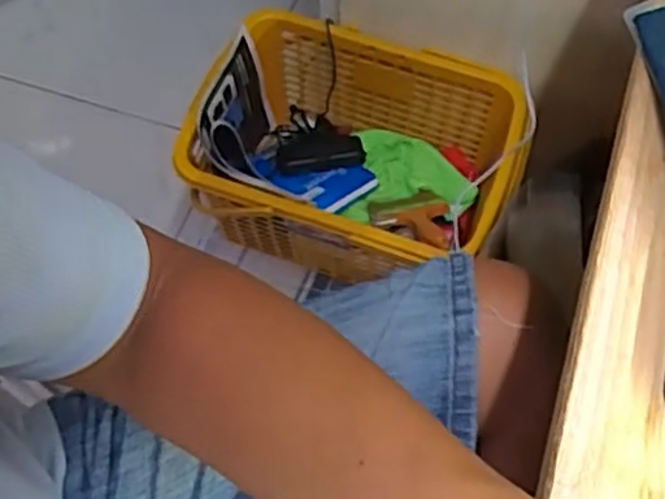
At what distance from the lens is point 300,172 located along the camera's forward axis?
94.1 centimetres

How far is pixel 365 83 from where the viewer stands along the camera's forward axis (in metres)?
0.942

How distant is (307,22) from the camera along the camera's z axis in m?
0.891

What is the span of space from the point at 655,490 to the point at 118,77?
111.0 centimetres

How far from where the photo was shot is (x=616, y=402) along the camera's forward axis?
35.3 cm

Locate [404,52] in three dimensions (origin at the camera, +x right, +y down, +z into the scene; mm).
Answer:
(83, -225, 876)

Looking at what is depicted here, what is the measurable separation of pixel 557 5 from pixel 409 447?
0.624m

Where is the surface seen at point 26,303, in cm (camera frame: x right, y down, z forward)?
(-10.5, 1.8, 27.9)

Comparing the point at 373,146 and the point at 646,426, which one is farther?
the point at 373,146

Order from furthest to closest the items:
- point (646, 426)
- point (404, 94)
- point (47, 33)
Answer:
point (47, 33)
point (404, 94)
point (646, 426)

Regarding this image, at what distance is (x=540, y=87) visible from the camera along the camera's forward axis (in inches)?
34.14

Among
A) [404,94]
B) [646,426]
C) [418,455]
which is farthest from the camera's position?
[404,94]

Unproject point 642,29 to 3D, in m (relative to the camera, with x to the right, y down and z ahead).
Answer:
(0.183, -0.130, 0.445)

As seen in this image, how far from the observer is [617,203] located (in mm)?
396

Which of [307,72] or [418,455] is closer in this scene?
[418,455]

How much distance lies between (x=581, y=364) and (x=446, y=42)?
0.586 meters

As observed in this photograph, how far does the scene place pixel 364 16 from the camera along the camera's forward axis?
884mm

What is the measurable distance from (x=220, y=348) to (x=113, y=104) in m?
1.014

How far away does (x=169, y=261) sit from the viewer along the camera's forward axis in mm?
341

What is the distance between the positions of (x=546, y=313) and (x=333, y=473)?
0.285 meters

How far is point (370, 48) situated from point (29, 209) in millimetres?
660

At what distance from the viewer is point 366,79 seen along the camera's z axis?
934mm
